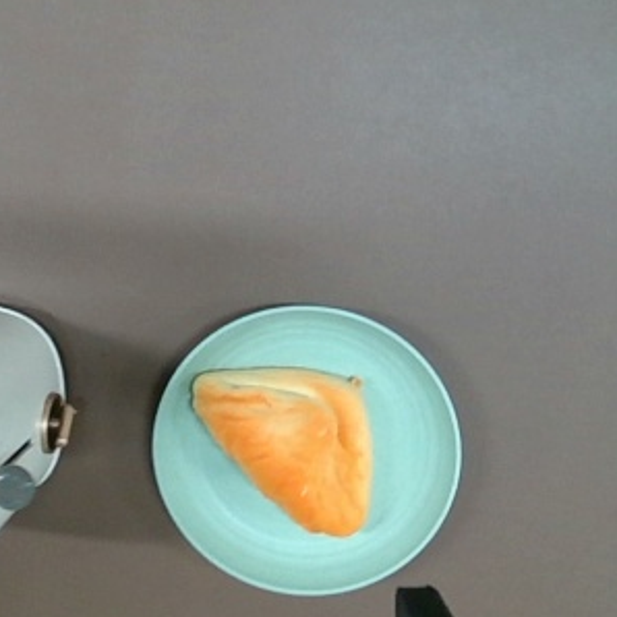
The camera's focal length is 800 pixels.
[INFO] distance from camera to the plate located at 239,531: 549 millimetres.
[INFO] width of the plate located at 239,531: 201 millimetres.
